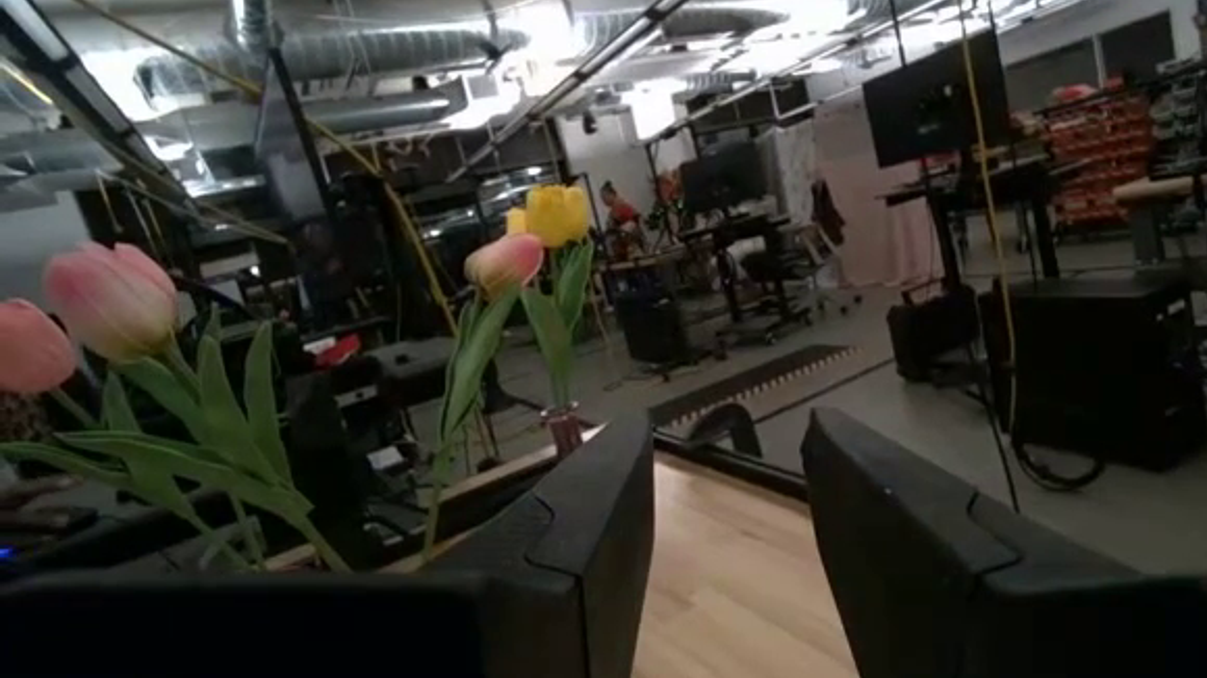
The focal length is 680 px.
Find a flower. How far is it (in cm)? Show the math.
Position in the image: (109, 285)
Edge pixels: (110, 250), (110, 358)
Span in pixels = 358 - 250 = 108 px
True span ≈ 4.2 cm
Distance = focal length * true span / span in pixels = 680 * 4.2 / 108 = 26.4 cm
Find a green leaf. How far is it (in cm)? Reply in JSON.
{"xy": [261, 406], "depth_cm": 32.8}
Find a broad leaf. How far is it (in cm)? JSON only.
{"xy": [229, 439], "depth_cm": 29.9}
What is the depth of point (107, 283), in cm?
25.2
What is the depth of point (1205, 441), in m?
2.112
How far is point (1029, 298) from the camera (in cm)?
226.8
